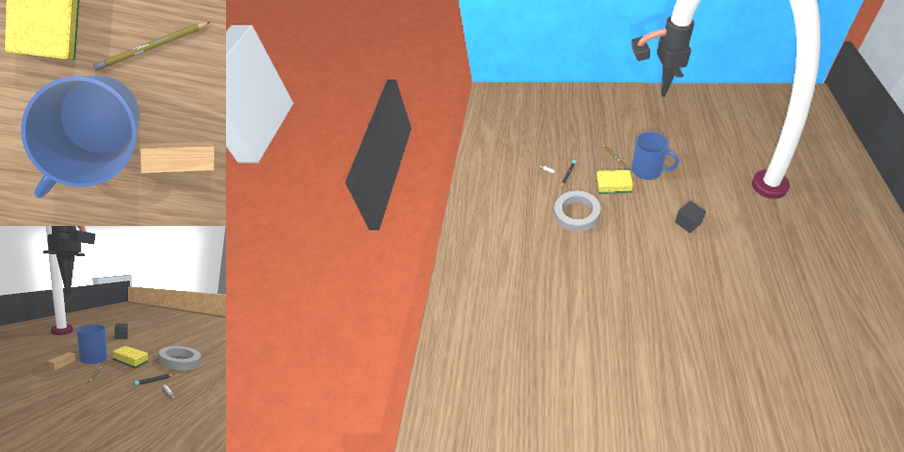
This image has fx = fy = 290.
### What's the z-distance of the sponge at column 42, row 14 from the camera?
Its depth is about 28 cm.

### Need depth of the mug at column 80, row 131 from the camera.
Close to 32 cm.

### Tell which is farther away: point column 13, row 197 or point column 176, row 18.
Point column 13, row 197.

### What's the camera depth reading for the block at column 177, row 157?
The depth is 29 cm.

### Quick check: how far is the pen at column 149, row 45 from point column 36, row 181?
approx 19 cm

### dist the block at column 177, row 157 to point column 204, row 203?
I'd say 7 cm.

